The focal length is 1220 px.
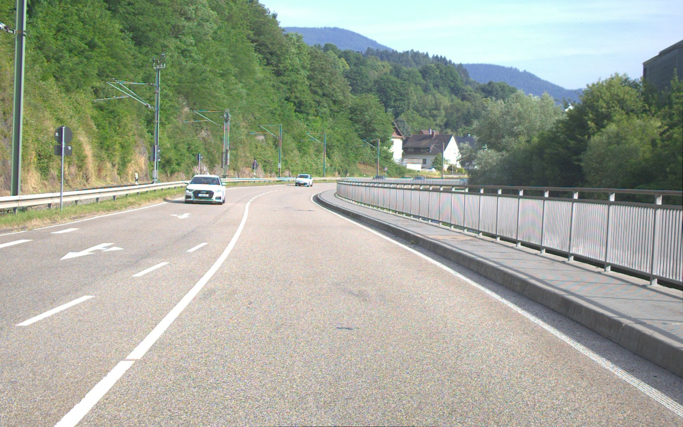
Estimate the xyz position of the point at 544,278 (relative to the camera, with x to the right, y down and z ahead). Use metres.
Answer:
(2.55, 0.86, 15.20)

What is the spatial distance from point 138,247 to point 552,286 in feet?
31.7

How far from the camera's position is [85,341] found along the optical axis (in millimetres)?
10402

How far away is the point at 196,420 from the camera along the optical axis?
725 cm

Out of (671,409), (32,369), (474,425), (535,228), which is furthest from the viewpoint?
(535,228)

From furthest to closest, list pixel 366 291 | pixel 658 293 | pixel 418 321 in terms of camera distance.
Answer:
pixel 366 291 > pixel 658 293 > pixel 418 321

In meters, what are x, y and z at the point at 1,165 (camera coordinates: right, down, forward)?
(-17.27, -2.22, 62.44)

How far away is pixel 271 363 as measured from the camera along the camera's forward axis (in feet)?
30.8

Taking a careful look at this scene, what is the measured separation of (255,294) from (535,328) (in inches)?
157

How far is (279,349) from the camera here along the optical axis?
33.0 ft

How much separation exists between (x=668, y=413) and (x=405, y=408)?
1656 mm

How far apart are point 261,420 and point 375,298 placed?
6.95m

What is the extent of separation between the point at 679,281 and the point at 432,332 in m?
5.00

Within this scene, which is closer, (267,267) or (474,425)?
(474,425)

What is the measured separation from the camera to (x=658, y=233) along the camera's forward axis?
1568 centimetres

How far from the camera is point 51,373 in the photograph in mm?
8764

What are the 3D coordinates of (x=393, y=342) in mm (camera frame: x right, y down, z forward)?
(471, 1144, 10504)

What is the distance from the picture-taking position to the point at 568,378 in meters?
8.87

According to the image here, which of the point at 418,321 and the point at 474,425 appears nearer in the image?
the point at 474,425

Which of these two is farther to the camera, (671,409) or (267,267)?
(267,267)

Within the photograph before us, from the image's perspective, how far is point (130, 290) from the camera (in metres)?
14.7

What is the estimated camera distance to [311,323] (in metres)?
11.9

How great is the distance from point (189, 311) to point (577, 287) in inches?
174
